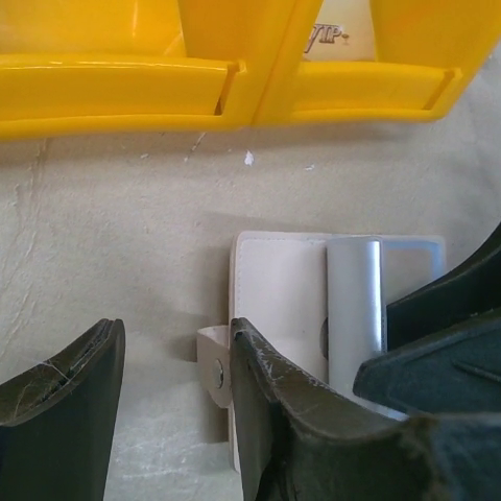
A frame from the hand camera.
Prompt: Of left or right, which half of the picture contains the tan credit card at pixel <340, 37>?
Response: right

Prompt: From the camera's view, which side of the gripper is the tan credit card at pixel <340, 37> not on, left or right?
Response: left

